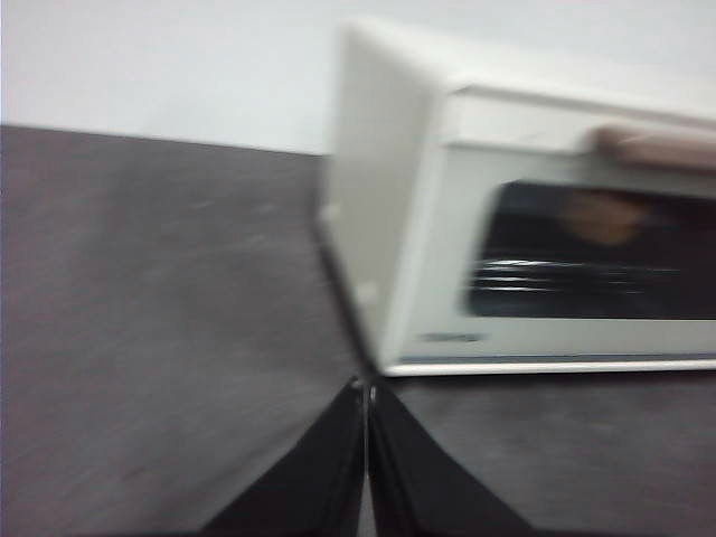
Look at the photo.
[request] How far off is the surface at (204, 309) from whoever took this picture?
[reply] 14.8 in.
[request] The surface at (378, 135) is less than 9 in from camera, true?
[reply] No.
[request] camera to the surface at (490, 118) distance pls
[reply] 9.2 in.
